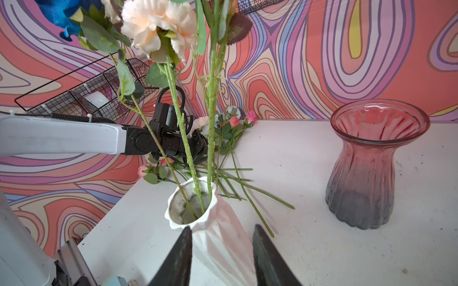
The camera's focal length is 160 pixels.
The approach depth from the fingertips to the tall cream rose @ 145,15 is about five inches.
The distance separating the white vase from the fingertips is five inches.
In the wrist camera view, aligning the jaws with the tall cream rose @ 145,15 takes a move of three inches left and five inches up.
